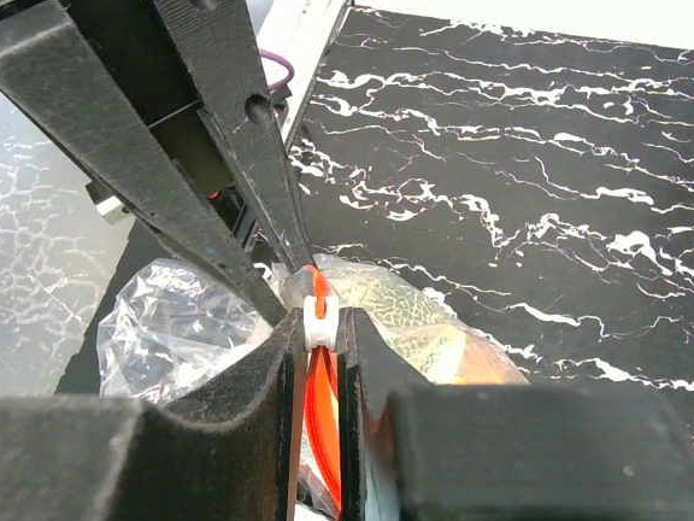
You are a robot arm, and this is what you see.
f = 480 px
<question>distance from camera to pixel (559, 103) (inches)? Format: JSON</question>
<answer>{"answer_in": 20.1}</answer>
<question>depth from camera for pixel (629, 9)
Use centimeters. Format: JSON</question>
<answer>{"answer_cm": 53.0}</answer>
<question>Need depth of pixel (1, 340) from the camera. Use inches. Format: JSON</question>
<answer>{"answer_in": 18.3}</answer>
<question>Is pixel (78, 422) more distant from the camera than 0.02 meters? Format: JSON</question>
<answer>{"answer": true}</answer>
